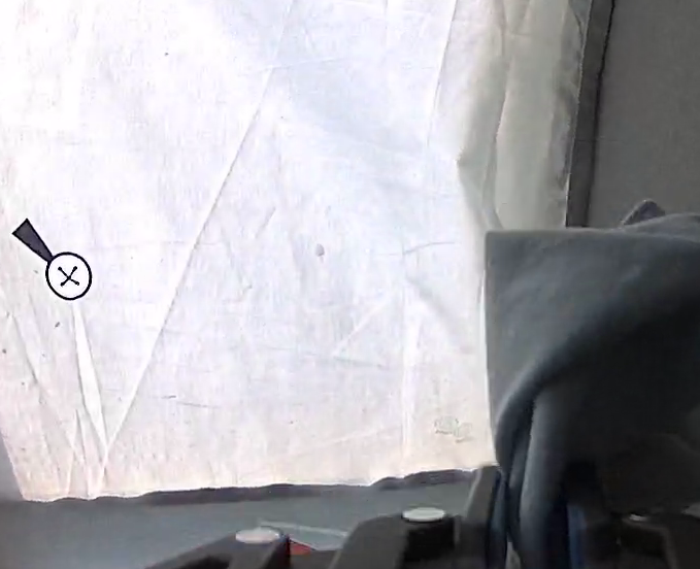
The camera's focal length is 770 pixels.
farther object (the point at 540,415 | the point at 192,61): the point at 192,61
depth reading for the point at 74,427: 0.451 m
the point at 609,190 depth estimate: 0.363 m
